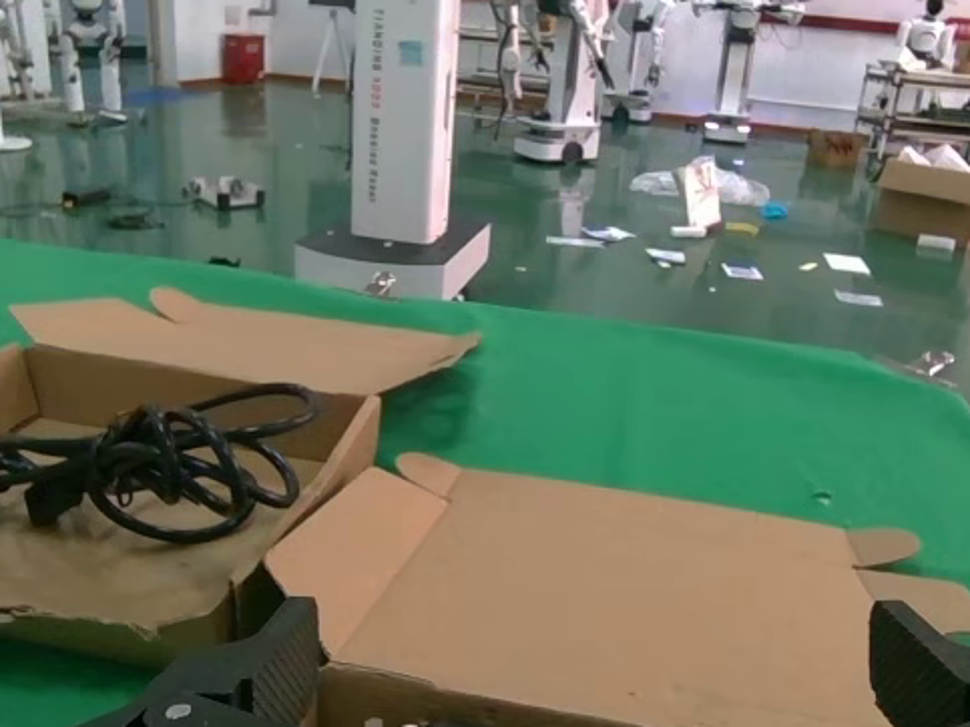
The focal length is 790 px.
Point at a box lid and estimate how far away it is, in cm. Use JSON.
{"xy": [326, 356], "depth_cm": 60.4}
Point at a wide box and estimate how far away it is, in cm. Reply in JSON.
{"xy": [938, 201], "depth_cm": 436.1}
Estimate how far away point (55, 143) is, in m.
4.944
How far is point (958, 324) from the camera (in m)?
3.148
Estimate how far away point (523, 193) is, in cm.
466.2
